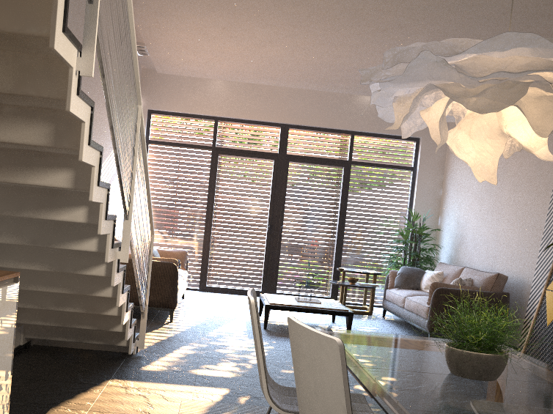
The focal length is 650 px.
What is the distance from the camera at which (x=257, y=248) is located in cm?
1092

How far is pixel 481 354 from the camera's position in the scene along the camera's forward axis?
239 centimetres

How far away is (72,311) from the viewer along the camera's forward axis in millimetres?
4612

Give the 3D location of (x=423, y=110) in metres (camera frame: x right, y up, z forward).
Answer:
(0.56, 0.37, 2.52)

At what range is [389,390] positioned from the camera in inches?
83.2

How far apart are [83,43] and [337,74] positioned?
23.0ft

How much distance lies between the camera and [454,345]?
2.44 meters

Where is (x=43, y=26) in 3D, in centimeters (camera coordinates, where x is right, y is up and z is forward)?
(-83, 64, 233)

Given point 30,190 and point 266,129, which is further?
point 266,129

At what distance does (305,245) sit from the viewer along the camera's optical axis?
10985 mm

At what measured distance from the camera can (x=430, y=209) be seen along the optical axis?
1023cm

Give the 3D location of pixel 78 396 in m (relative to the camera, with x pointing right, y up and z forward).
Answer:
(-1.28, -1.22, 4.06)

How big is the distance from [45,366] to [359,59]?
5.57 metres

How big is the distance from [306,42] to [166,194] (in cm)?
402

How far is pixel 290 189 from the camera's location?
36.0ft

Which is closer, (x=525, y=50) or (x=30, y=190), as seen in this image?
(x=525, y=50)

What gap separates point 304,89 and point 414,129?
8162mm

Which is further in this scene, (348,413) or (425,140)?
(425,140)

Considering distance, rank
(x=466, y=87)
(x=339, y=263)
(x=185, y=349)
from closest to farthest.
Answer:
(x=466, y=87), (x=185, y=349), (x=339, y=263)

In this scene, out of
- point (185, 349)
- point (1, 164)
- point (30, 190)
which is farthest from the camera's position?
point (185, 349)

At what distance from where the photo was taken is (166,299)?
727 cm

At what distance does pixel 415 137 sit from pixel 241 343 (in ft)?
19.3

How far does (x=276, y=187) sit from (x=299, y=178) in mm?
425
